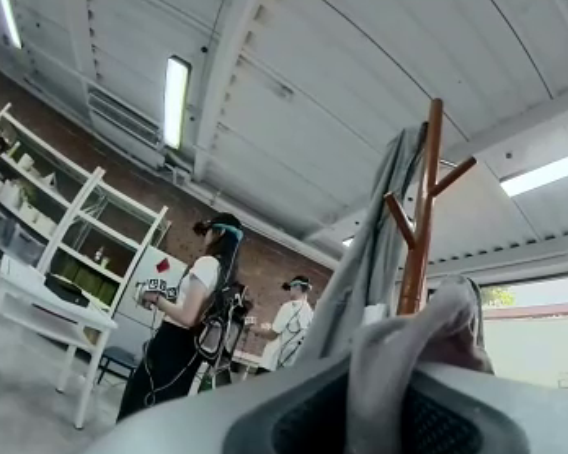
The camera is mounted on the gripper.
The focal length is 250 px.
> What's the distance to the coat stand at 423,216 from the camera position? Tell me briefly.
0.34 m from the camera.
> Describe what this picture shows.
It is a tilted view of a workshop-like room where two people wearing headgear stand near white shelves and a table, with grey cloth hanging from a wooden stand in the foreground.
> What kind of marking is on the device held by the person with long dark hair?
Black and white square markers
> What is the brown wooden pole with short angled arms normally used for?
It is normally used for hanging up coats and other clothing.
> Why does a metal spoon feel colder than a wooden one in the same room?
Metal conducts heat away from your hand faster than wood does.
